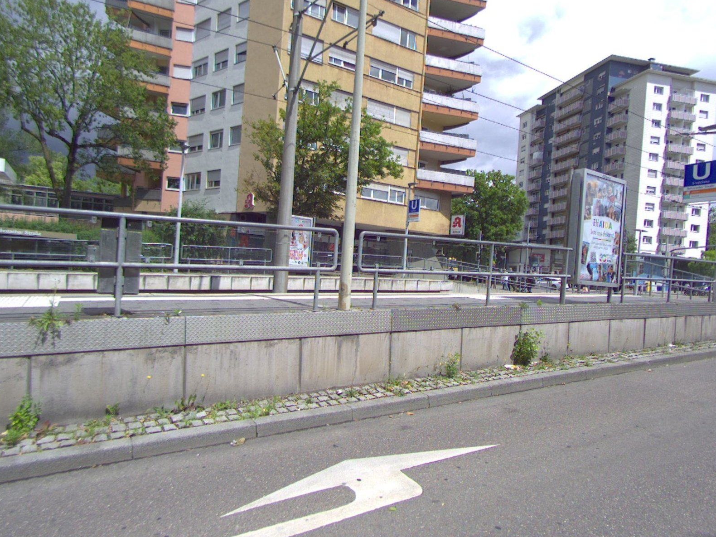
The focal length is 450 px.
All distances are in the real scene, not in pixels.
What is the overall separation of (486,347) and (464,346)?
1.58ft

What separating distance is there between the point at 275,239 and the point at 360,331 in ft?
18.9

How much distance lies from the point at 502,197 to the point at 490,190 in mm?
3404

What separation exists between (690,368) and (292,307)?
6.45m

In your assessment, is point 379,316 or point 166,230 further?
point 166,230

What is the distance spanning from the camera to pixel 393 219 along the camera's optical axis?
33.1 m

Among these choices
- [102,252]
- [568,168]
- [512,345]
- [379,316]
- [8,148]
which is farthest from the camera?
[8,148]

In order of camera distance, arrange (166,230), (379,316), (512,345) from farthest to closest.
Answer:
(166,230), (512,345), (379,316)

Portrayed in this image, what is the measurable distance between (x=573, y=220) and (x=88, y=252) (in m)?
7.07

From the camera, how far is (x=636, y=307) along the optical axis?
8.54 m

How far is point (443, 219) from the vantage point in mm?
35513

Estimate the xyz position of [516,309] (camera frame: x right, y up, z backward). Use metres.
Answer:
(2.32, -0.58, -6.67)

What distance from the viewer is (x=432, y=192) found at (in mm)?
34979

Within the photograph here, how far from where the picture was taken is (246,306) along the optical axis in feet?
16.0

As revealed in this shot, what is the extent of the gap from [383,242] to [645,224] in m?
63.4

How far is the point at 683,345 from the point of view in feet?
29.1

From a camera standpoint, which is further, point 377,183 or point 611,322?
point 377,183

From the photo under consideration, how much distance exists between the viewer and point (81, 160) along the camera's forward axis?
26173 mm

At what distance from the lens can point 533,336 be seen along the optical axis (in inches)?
268

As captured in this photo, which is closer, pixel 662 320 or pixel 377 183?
pixel 662 320

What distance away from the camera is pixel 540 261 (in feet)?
239

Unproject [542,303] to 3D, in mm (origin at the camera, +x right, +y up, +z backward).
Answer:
(2882, -531, -7102)

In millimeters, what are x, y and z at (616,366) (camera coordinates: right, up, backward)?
(3998, -1456, -7076)
